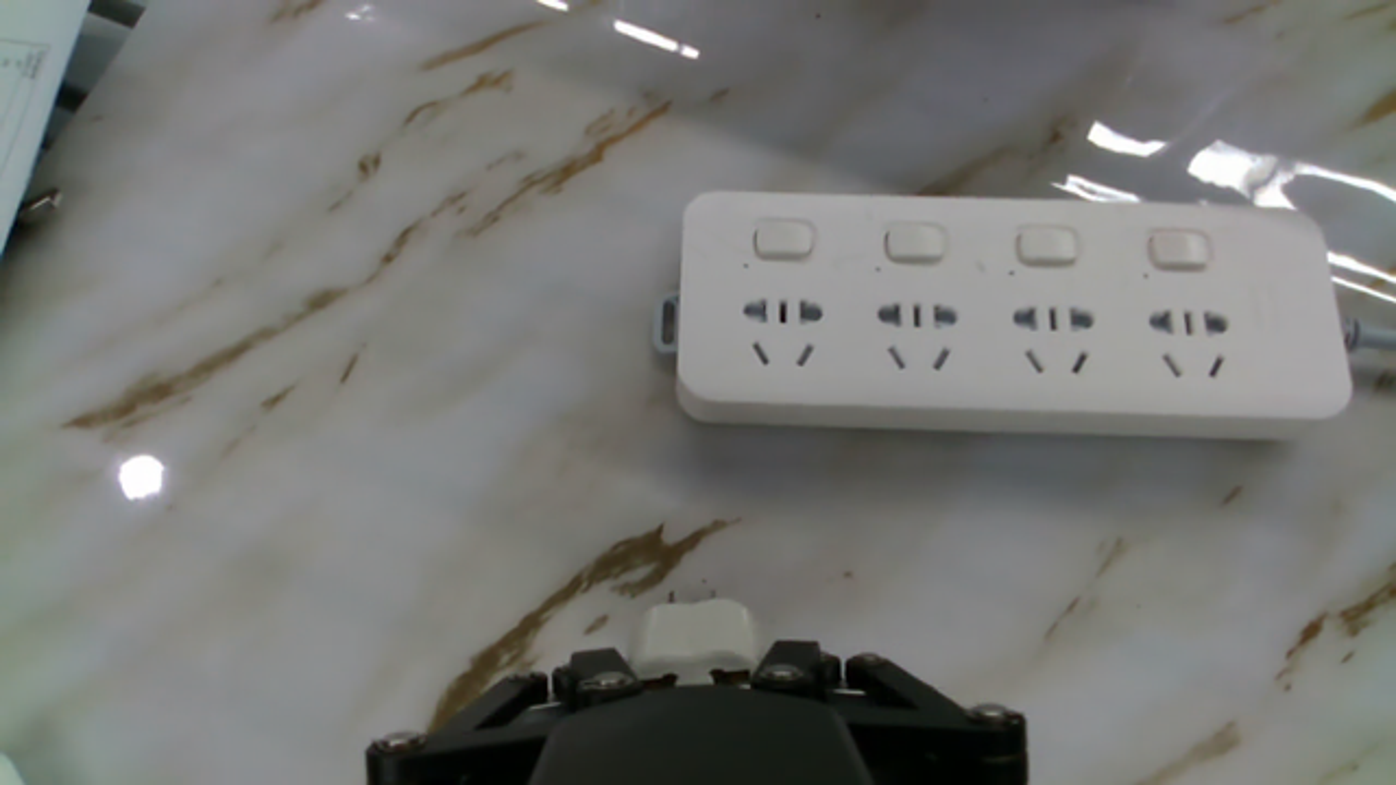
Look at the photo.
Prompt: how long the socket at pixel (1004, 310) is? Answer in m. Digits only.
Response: 0.207

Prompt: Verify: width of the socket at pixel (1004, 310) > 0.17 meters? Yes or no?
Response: No.

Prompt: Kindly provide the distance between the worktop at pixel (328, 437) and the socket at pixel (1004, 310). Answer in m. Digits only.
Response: 0.221

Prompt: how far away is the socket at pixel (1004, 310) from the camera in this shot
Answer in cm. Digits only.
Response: 30.8

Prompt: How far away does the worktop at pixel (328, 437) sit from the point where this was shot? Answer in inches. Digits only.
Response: 12.7

